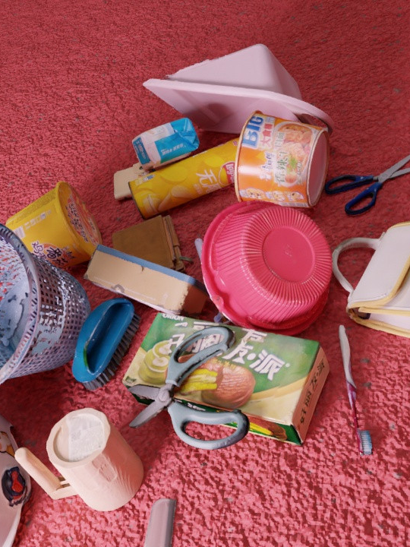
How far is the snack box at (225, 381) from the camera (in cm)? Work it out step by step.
Edges: (139, 346), (320, 397)
Real size across the line of sight ≈ 23.7 cm
Apparent size = sqrt((320 - 139)^2 + (397 - 346)^2) = 188 px
Focal length ≈ 700 px
Distance = focal length * real size / apparent size = 700 * 23.7 / 188 = 88.2 cm
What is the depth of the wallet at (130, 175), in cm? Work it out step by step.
Edges: (140, 163), (115, 198)
Real size across the line of sight ≈ 7.8 cm
Apparent size = sqrt((140 - 115)^2 + (198 - 163)^2) = 43 px
Distance = focal length * real size / apparent size = 700 * 7.8 / 43 = 127.0 cm
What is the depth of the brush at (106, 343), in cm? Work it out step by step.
Edges: (127, 299), (86, 388)
Real size across the line of sight ≈ 13.8 cm
Apparent size = sqrt((127 - 86)^2 + (388 - 299)^2) = 98 px
Distance = focal length * real size / apparent size = 700 * 13.8 / 98 = 98.6 cm
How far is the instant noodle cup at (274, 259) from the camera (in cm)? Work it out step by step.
Edges: (265, 202), (266, 331)
Real size across the line of sight ≈ 16.7 cm
Apparent size = sqrt((266 - 265)^2 + (331 - 202)^2) = 129 px
Distance = focal length * real size / apparent size = 700 * 16.7 / 129 = 90.6 cm
